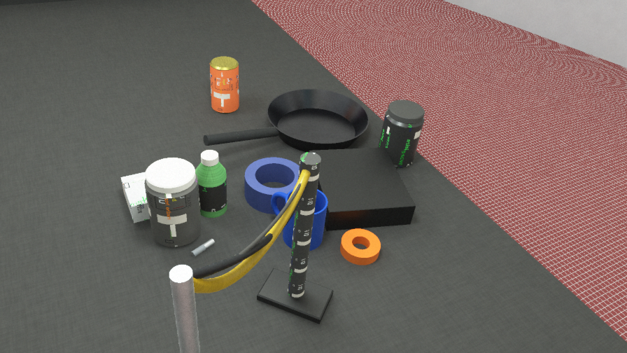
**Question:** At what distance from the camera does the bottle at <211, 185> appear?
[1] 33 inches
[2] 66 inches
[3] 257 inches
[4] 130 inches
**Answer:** 1

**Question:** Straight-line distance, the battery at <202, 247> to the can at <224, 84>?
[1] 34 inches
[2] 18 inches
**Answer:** 2

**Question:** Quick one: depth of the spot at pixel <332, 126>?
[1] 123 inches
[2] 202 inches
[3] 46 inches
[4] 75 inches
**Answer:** 3

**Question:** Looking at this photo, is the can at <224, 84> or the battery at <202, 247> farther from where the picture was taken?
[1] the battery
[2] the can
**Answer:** 2

